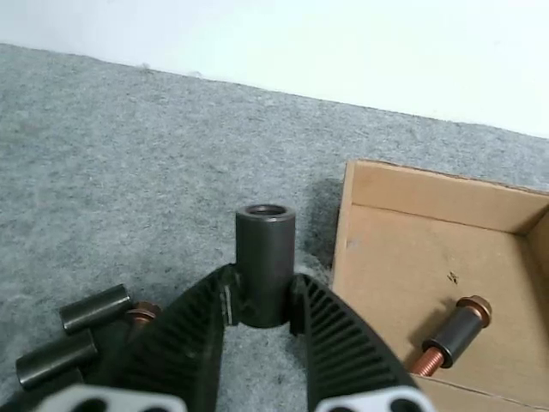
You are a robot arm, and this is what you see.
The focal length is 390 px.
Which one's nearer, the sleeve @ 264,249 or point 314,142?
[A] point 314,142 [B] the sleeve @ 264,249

B

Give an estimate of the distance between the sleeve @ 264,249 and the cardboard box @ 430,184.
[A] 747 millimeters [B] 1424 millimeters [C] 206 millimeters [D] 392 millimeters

C

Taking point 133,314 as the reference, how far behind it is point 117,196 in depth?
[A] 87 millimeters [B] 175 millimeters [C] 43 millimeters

A

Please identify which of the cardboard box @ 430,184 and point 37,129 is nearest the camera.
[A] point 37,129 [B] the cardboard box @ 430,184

B

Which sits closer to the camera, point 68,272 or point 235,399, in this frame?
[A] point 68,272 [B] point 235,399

B

